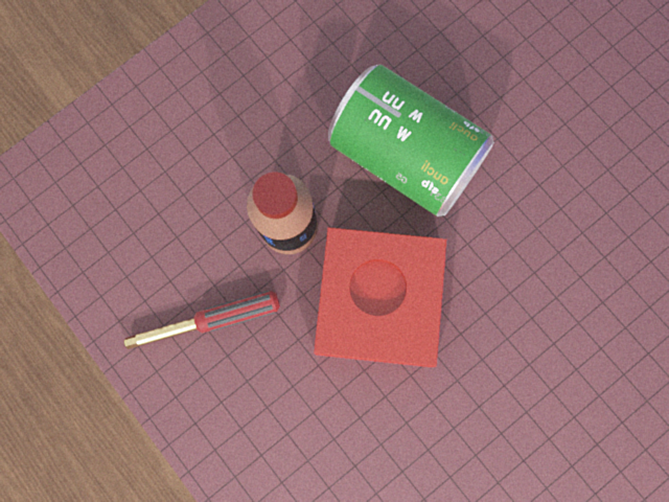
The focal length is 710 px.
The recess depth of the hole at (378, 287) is 0.010 m.
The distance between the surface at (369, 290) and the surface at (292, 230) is 0.083 m.
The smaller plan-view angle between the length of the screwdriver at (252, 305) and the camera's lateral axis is 16 degrees.
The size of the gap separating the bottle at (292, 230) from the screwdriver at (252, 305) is 0.032 m.
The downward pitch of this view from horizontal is 79 degrees.
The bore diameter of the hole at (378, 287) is 0.044 m.
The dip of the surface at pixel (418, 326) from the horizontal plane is 0 degrees.
